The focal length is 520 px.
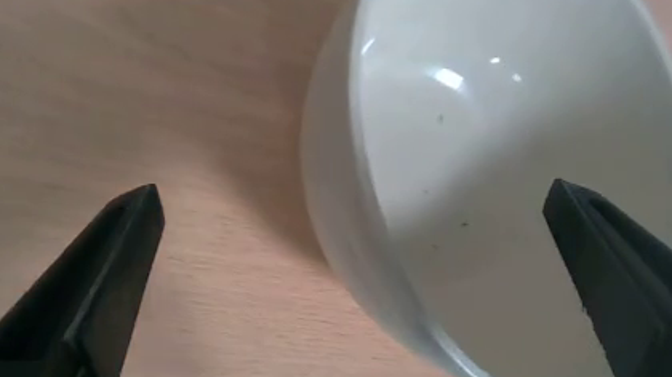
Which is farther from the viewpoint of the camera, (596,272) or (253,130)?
(253,130)

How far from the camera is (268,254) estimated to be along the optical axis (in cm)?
15.8

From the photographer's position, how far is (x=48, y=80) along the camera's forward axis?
0.431 ft

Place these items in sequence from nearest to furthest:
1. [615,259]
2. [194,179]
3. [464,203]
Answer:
[615,259] < [194,179] < [464,203]

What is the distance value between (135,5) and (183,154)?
0.147ft

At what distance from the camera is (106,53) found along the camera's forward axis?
14.2 cm

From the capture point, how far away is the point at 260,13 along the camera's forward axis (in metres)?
0.175

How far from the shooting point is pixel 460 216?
201 mm

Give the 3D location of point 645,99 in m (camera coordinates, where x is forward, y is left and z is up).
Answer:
(0.189, -0.110, 0.031)

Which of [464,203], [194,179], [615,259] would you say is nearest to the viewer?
[615,259]

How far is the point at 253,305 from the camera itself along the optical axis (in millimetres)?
152

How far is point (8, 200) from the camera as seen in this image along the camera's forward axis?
12.0 centimetres

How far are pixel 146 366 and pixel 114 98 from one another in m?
0.072

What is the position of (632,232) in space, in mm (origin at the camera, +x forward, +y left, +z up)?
(107, -60, -9)

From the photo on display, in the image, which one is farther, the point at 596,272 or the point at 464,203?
the point at 464,203

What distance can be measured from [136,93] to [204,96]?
0.066 ft

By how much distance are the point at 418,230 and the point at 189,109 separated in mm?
92

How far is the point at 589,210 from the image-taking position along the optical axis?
115mm

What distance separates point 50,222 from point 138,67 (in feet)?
0.164

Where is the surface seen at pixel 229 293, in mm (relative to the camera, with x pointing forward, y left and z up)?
(148, 31, -30)

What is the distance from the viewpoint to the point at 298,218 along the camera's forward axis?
0.549ft
